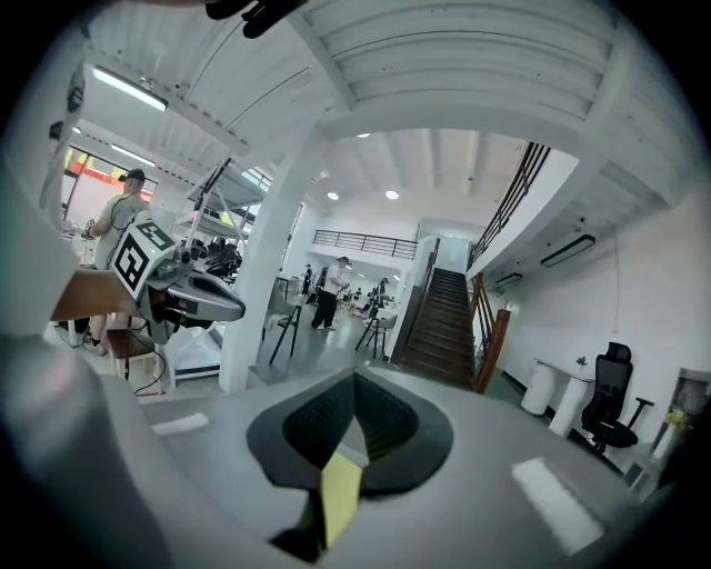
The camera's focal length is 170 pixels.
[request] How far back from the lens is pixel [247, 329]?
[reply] 1.20 m
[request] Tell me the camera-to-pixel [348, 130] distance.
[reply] 1.19 m
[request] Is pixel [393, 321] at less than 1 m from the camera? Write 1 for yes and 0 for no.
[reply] 0
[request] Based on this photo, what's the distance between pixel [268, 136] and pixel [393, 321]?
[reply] 3.18 m
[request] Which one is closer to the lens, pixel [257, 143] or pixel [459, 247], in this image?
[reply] pixel [257, 143]
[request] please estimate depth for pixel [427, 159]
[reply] 4.60 m
